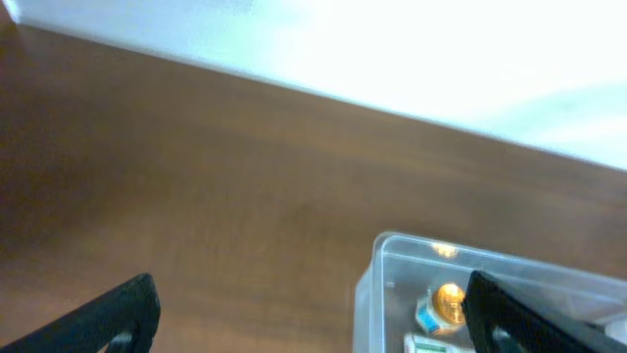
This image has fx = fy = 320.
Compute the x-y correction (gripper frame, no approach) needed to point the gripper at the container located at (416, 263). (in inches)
Go 4.3in to the right and 6.3in down.
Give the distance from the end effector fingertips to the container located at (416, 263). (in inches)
Estimated at 10.8in.
